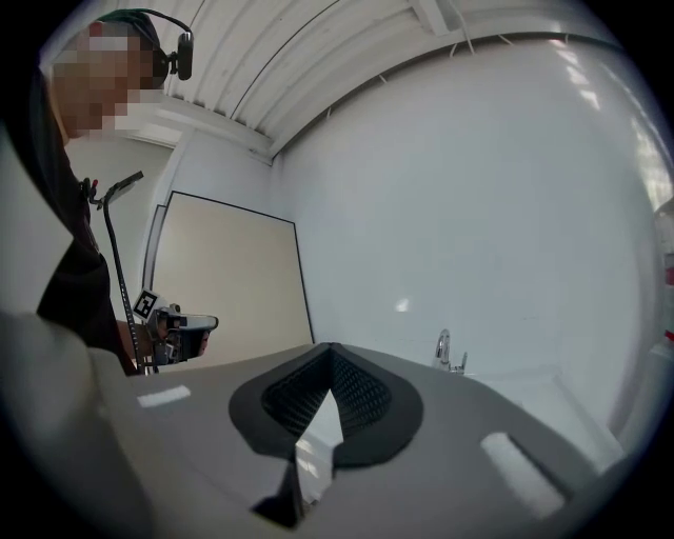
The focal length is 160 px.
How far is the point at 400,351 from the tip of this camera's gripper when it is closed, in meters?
0.757

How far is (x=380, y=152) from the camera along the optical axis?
32.19 inches

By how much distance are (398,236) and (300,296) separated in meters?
0.746

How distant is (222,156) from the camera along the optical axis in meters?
1.198

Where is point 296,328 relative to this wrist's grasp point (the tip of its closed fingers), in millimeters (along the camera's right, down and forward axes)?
(-228, 338, 878)

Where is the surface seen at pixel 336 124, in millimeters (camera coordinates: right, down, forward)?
(33, -1230, 1080)

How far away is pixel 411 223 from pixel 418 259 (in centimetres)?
17.8

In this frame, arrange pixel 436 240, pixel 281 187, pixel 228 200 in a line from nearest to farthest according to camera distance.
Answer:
pixel 436 240 → pixel 228 200 → pixel 281 187

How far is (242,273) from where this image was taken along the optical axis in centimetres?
85.4

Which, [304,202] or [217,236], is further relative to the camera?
[304,202]

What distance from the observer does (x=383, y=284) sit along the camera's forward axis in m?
0.777

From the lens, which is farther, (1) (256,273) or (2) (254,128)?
(2) (254,128)

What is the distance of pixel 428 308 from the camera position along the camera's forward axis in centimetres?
63.1

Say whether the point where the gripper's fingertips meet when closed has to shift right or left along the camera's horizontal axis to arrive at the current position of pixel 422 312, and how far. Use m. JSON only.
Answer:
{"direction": "right", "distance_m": 0.412}

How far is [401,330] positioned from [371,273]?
325mm

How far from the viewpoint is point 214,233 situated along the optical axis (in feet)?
2.588

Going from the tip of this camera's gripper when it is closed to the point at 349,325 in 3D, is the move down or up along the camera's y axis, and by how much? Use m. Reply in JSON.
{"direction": "down", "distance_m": 0.277}

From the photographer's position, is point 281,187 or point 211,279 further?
point 281,187

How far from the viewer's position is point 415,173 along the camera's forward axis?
0.689m

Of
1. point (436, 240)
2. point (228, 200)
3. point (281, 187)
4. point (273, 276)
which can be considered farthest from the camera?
point (281, 187)

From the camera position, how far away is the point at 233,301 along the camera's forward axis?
763 millimetres

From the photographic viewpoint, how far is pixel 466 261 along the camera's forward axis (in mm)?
543

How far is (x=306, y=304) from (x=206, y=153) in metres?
1.698

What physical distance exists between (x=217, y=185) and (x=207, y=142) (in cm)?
53.2

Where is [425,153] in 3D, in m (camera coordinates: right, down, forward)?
(0.484, -0.602, 0.647)

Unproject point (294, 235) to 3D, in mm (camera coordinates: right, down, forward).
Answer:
(-308, -272, 1247)

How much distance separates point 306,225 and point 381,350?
38.35 inches
